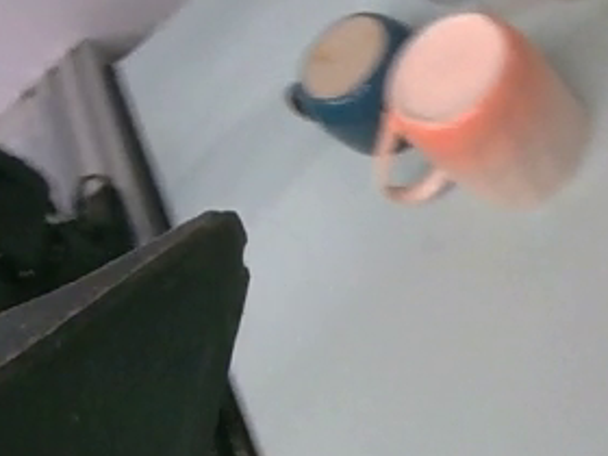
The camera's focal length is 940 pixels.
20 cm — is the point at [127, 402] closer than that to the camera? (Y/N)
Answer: Y
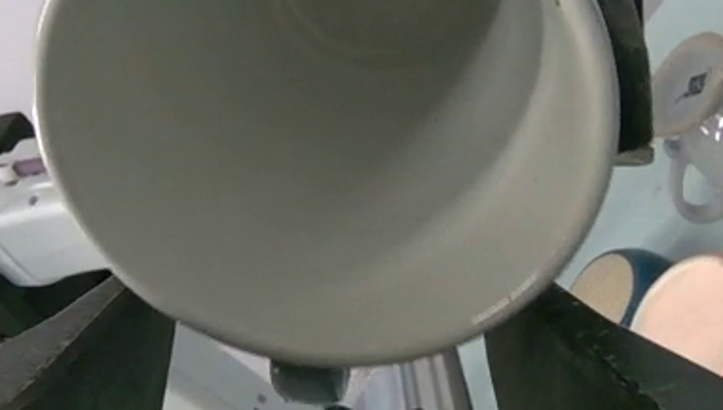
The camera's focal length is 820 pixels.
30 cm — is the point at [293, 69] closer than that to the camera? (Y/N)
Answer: Y
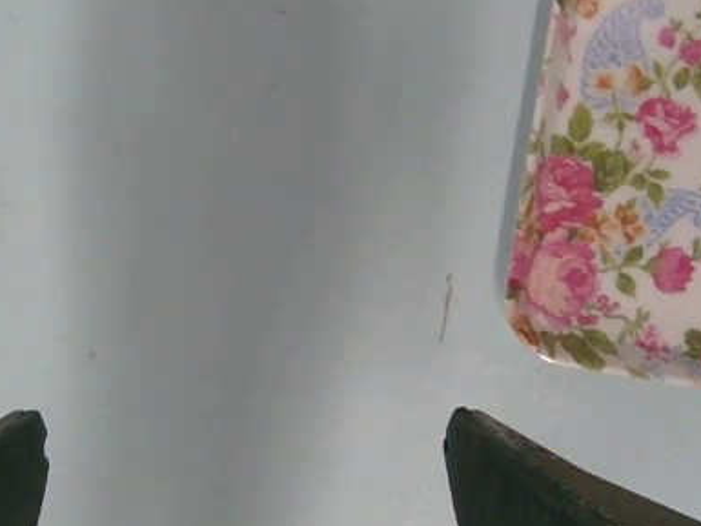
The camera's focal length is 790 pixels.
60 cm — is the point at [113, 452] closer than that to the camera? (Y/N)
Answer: Y
